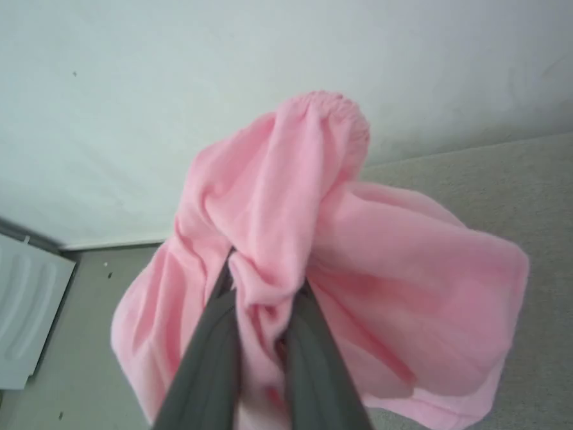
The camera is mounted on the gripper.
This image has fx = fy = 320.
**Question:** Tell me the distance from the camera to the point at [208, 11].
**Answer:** 28.0 centimeters

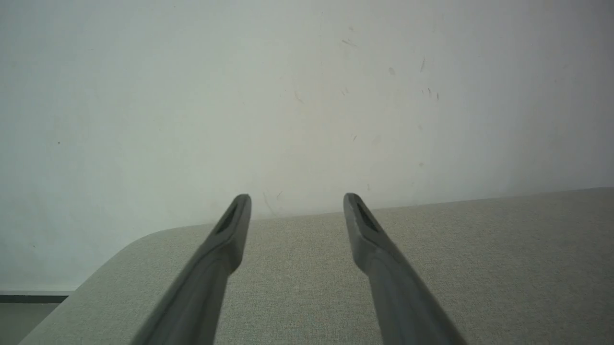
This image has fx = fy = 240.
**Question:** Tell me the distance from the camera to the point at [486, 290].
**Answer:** 24.2 centimeters

